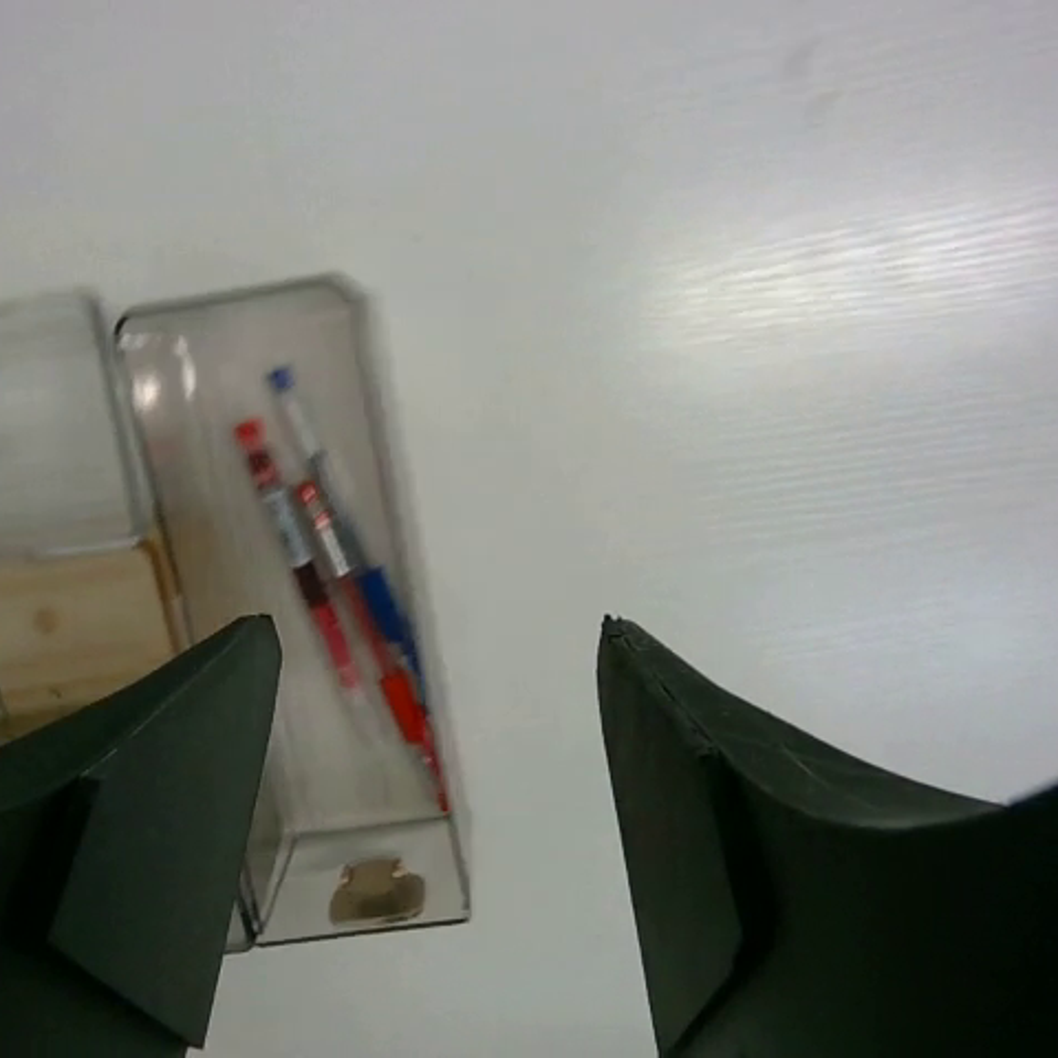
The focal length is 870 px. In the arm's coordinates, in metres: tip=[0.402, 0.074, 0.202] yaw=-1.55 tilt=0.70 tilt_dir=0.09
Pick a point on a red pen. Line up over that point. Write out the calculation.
Red pen: pixel (267, 479)
Going straight down, the gripper lands at: (475, 495)
Offset right in the picture ≈ -0.079 m
Offset up in the picture ≈ 0.008 m
Picture right, in the arm's axes = (cos(yaw), sin(yaw)) = (cos(-1.55), sin(-1.55)) = (0.021, -1.000)
Picture up, in the arm's axes = (-sin(yaw), cos(yaw)) = (1.000, 0.021)
Move = offset right * picture right + offset up * picture up = -0.079 * (0.021, -1.000) + 0.008 * (1.000, 0.021) = (0.006, 0.079) m
Goal = tip + move = (0.402, 0.074) + (0.006, 0.079) = (0.408, 0.153) m
Length of the move = sqrt(0.006^2 + 0.079^2) = 0.079 m
Lined up to begin with (within 0.02 m)? 0.079 >= 0.02, so no
